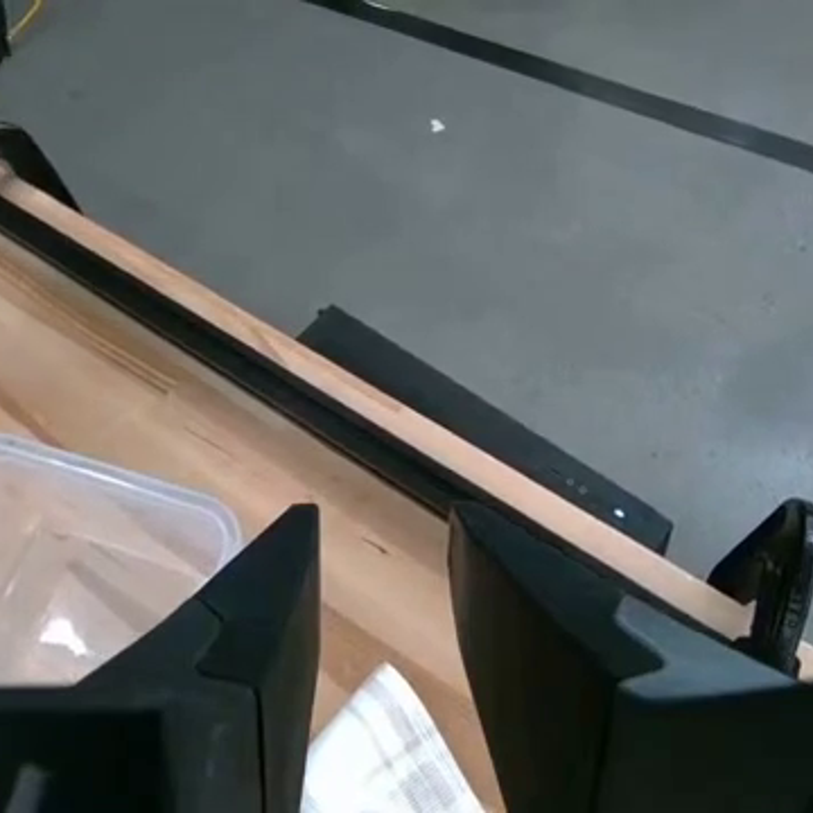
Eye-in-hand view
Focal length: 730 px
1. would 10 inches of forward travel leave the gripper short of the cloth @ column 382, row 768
No
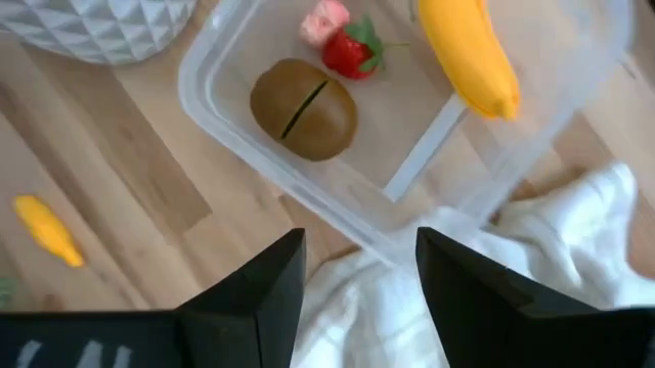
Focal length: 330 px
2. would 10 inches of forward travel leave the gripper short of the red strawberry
No
